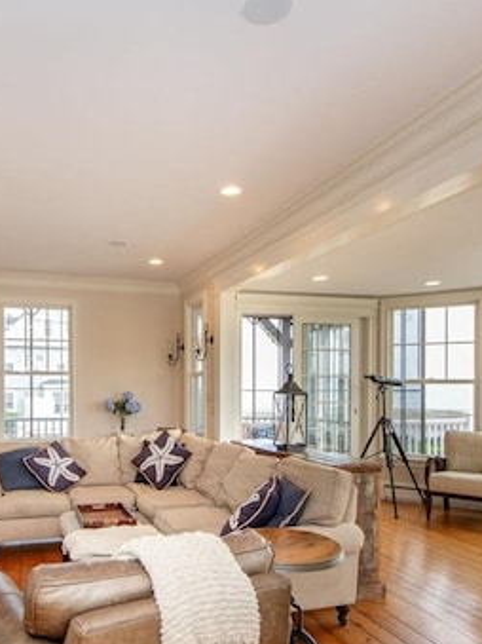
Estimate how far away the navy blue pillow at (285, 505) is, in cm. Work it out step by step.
Edges: (287, 477), (272, 527)
True size: about 29.6 cm
Size in the image = sqrt((287 - 272)^2 + (527 - 477)^2) = 52 px
Focal length: about 570 px
Depth = focal length * true size / size in the image = 570 * 29.6 / 52 = 324.5 cm
